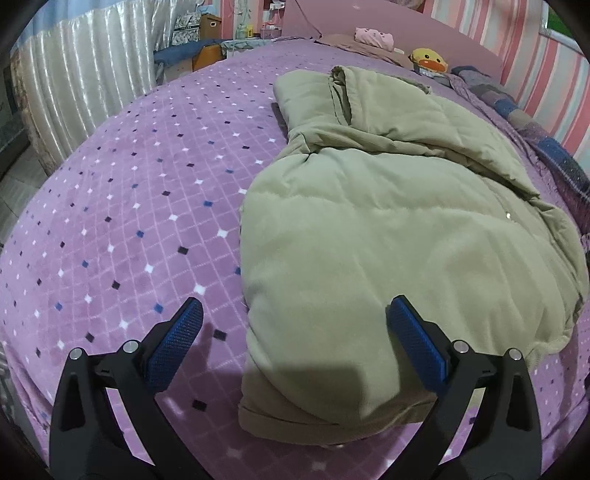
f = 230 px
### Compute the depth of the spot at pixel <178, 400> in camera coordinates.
About 4.0 inches.

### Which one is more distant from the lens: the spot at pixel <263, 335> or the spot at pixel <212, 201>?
The spot at pixel <212, 201>.

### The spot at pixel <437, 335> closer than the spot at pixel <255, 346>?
Yes.

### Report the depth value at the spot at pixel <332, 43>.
About 44.1 inches.

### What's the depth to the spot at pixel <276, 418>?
About 3.6 inches.

